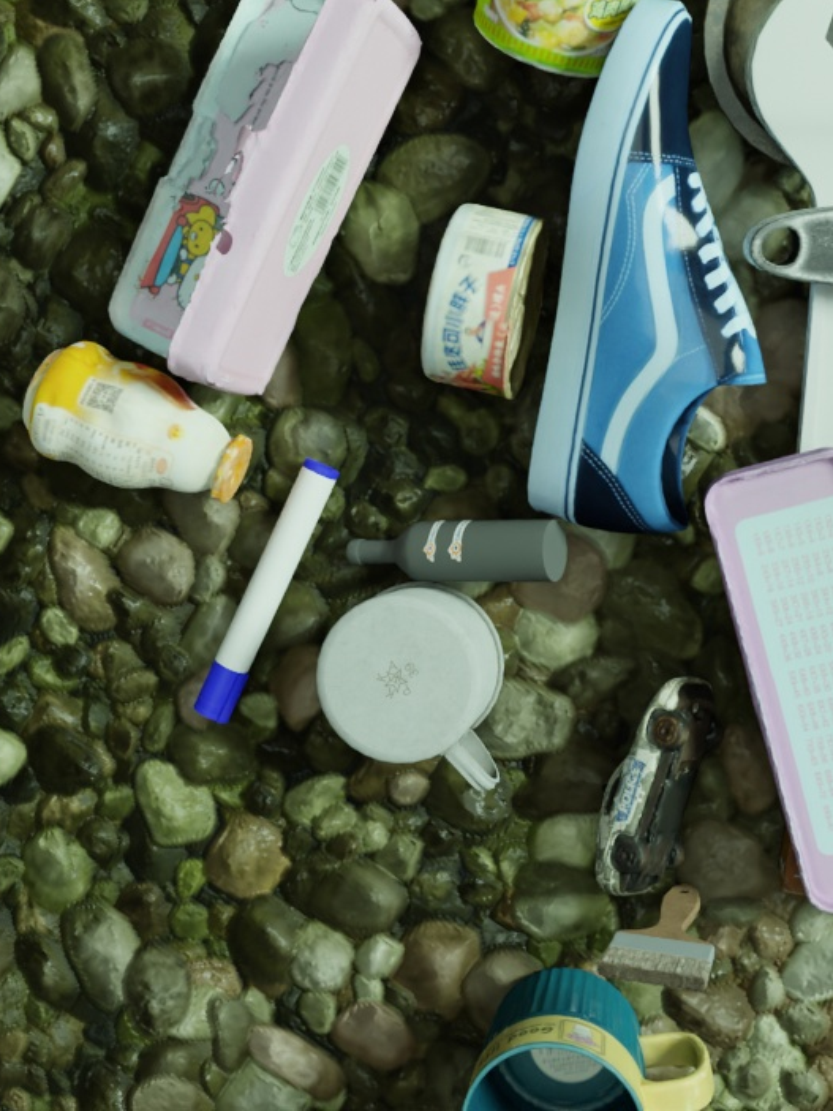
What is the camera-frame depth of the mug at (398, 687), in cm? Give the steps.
Edge pixels: (410, 583), (410, 763)
Physical size across the view ≈ 8.8 cm
Size in pixels = 763 - 583 = 180 px
Focal length ≈ 1450 px
Depth = focal length × physical size / size in pixels = 1450 × 8.8 / 180 = 70.9 cm
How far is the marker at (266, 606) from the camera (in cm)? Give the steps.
Edge pixels: (323, 463), (208, 720)
Physical size across the view ≈ 14.4 cm
Size in pixels = √((323 - 208)² + (720 - 463)²) = 282 px
Depth = focal length × physical size / size in pixels = 1450 × 14.4 / 282 = 74.0 cm
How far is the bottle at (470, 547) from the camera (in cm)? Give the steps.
Edge pixels: (345, 553), (568, 549)
Physical size across the view ≈ 11.0 cm
Size in pixels = √((568 - 345)² + (553 - 549)²) = 223 px
Depth = focal length × physical size / size in pixels = 1450 × 11.0 / 223 = 71.5 cm
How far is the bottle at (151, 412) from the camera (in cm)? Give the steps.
Edge pixels: (29, 383), (245, 478)
Physical size across the view ≈ 11.8 cm
Size in pixels = √((245 - 29)² + (478 - 383)²) = 236 px
Depth = focal length × physical size / size in pixels = 1450 × 11.8 / 236 = 72.5 cm
